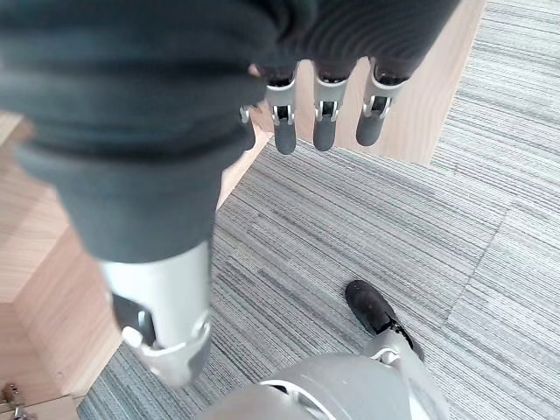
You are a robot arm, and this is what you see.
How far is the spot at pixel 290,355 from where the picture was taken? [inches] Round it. 22 in
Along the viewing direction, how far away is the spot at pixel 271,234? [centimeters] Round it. 63 cm
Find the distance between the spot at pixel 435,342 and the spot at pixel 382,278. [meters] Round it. 0.14 m
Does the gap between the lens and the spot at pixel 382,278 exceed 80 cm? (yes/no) no
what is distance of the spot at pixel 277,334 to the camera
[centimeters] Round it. 57 cm
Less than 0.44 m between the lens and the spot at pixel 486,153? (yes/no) no
